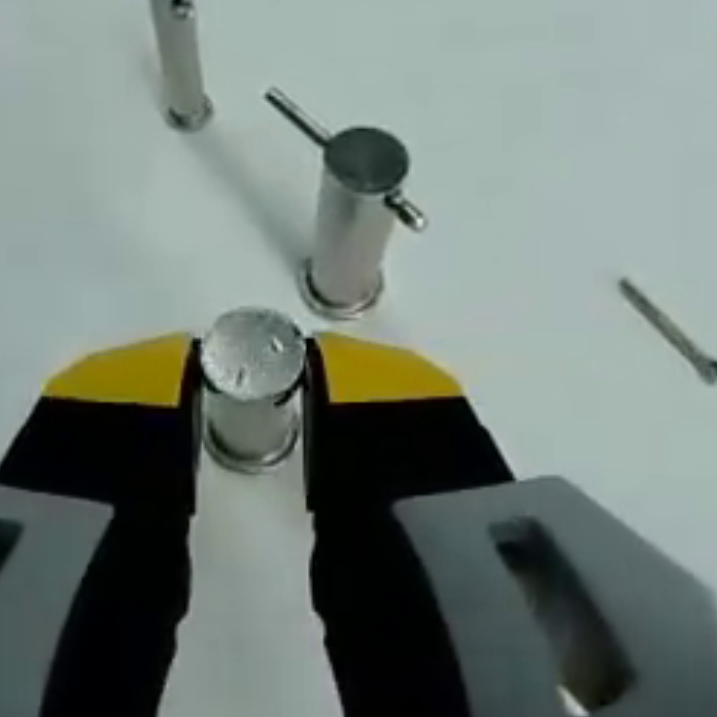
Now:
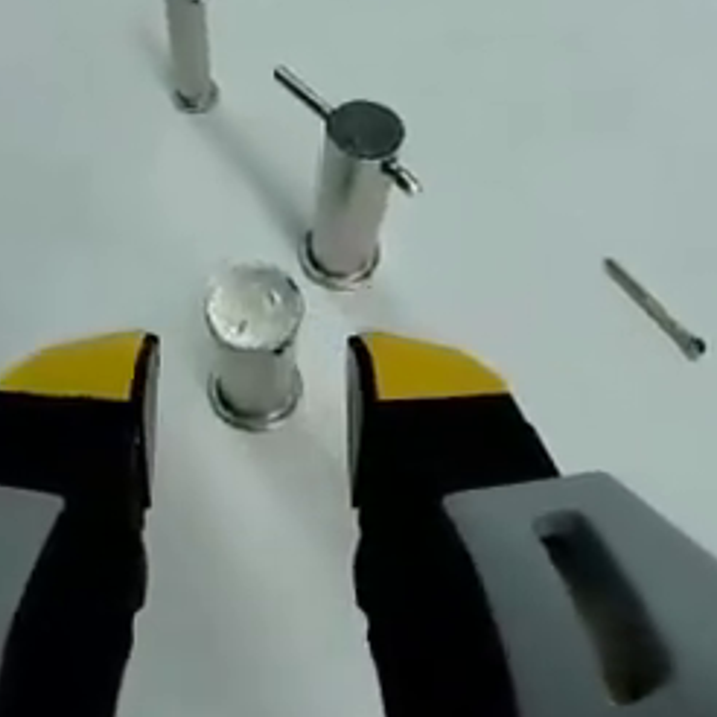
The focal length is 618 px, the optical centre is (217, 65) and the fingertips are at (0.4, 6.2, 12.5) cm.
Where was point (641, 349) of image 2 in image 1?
[657, 373]
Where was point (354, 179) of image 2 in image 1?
[355, 210]
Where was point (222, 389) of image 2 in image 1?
[218, 434]
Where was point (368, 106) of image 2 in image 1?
[370, 133]
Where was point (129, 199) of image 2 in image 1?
[119, 222]
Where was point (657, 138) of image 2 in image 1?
[668, 145]
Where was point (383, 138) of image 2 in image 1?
[387, 169]
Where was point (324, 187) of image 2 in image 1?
[324, 215]
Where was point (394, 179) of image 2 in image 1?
[398, 213]
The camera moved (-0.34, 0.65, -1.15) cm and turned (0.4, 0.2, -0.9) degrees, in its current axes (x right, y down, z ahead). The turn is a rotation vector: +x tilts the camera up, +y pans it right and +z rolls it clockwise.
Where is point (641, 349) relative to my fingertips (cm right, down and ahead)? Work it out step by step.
Match in image 1: (657, 373)
Lens distortion: too large to triangulate
Estimated depth ~ 15.1 cm
Right of the camera ~ 13.9 cm
Down from the camera ~ 9.3 cm
From the fingertips = (right, down, depth) - fingertips = (13.9, 9.3, 15.1) - (0.4, 6.2, 12.5) = (13.5, 3.1, 2.6) cm
Is that point where the fingertips would close? no
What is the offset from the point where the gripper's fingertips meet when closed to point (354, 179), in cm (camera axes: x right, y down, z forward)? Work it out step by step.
Match in image 1: (355, 210)
Lens distortion: small
With the camera's turn undone = (355, 210) rotated by (-0.4, -0.2, 0.9) degrees = (351, 217)
Shift in y = 217 - 179 = 38 px
Pixels from centre = 217 - 65 = 152 px
Depth = (focal length * move down - pixels from centre * move ahead) / shift = (618 * 0.65 - 152 * (-1.15)) / 38 = (401.7 - (-174.8)) / 38 = 576.5 / 38 = 15.2 cm
Right of the camera = (x - centre x) * depth / focal length = (354 - 217) * 15.2 / 618 = 3.4 cm
Down from the camera = (y - centre y) * depth / focal length = (179 - 65) * 15.2 / 618 = 2.8 cm
From the fingertips = (right, down, depth) - fingertips = (3.4, 2.8, 15.2) - (0.4, 6.2, 12.5) = (3.0, -3.4, 2.7) cm
Is that point where the fingertips would close? no
